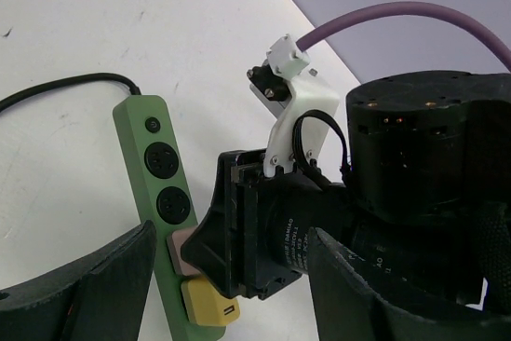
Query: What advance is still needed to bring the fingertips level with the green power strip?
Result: 19.1 cm
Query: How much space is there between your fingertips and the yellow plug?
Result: 17.7 cm
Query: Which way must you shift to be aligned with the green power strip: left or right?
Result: left
